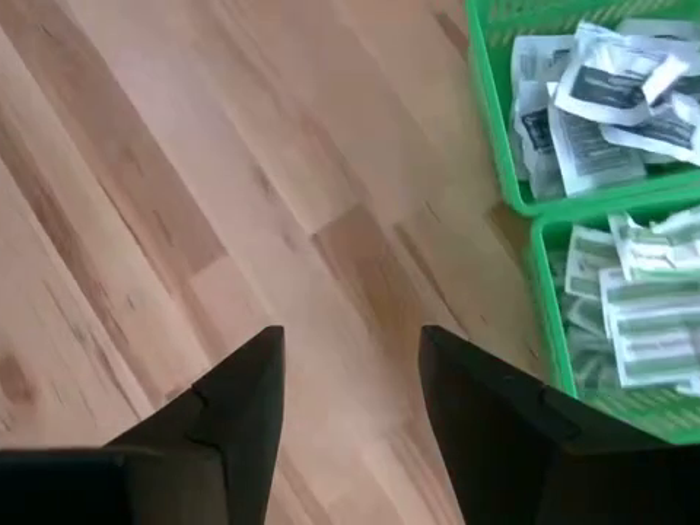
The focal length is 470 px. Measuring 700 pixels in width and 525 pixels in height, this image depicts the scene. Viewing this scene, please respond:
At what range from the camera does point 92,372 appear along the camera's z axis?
0.886 feet

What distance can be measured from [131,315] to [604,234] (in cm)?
25.9

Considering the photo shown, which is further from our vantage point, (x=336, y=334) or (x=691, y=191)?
(x=336, y=334)

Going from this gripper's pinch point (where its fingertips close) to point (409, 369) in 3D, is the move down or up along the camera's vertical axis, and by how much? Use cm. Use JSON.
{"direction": "down", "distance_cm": 4.3}

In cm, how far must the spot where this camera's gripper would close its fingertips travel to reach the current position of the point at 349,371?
16.9

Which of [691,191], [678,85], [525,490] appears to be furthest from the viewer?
[678,85]

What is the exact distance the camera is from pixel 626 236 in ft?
0.723

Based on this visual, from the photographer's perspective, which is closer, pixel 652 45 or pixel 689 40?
pixel 652 45

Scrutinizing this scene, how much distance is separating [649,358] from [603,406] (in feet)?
0.102

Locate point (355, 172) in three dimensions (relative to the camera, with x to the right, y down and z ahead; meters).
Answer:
(0.002, -0.053, 0.278)

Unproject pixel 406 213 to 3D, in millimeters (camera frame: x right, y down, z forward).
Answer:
(32, -28, 278)

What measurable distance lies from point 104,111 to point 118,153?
0.028 m

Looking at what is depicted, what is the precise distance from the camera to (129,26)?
280mm

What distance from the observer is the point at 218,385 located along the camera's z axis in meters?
0.073

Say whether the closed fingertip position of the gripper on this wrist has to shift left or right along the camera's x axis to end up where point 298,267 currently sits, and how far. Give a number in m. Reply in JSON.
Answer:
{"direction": "left", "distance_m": 0.033}

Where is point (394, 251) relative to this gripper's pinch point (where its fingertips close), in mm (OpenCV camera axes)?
(23, -25, 167)

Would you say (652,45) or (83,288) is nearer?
(652,45)

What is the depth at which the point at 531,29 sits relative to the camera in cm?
26.5

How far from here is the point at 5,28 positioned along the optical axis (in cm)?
27.8

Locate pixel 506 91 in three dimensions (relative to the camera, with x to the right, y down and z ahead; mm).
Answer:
(87, -96, 270)

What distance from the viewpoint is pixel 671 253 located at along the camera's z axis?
8.96 inches

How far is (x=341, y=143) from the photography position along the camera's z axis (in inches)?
10.98

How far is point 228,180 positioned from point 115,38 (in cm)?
11.5

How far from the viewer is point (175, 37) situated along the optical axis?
0.280m

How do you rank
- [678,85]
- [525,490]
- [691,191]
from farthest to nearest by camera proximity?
[678,85] > [691,191] > [525,490]

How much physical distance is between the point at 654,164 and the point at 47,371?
1.152 feet
